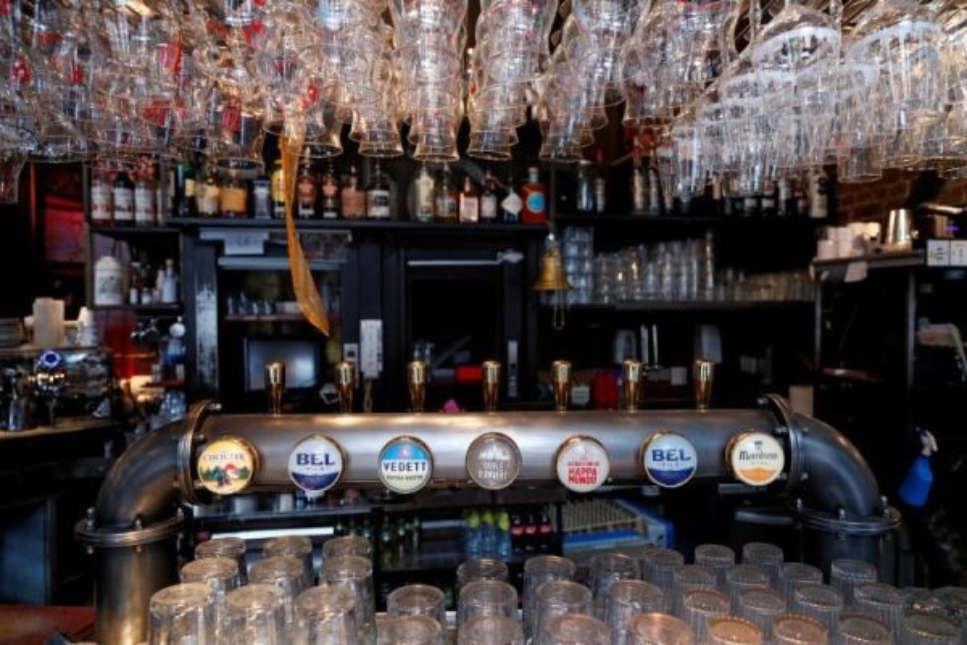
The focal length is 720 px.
Width across the liquor bottle at pixel (305, 187), please. Use millimeters. Digits only.
Answer:
77
Does the tap badge at pixel (756, 458) fit in 180 millimetres of space side to side?
Answer:
yes
Can the hand, opened 40 millimetres, get around the round tap medallion at pixel (228, 465)?
Answer:
no
how long is the liquor bottle at pixel (305, 187) actually, not in the image
Use millimeters. Digits only.
Answer:
259
